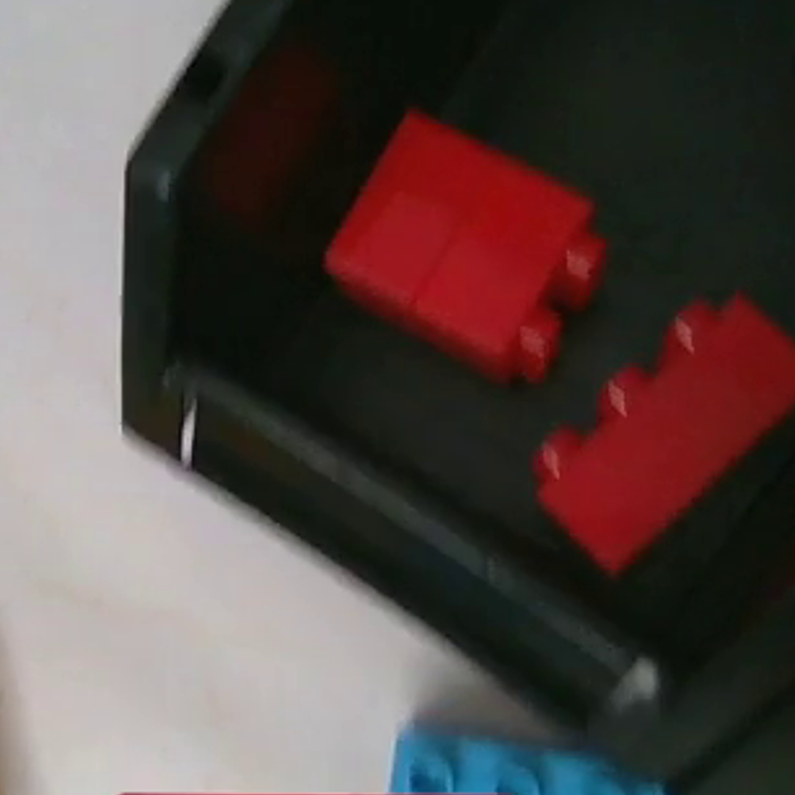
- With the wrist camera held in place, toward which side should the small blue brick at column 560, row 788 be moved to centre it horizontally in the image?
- Left.
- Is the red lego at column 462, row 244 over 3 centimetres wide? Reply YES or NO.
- YES.
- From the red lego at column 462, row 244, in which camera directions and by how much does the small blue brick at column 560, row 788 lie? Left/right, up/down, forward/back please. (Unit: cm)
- Right: 1.9 centimetres, down: 10.0 centimetres, forward: 0.4 centimetres.
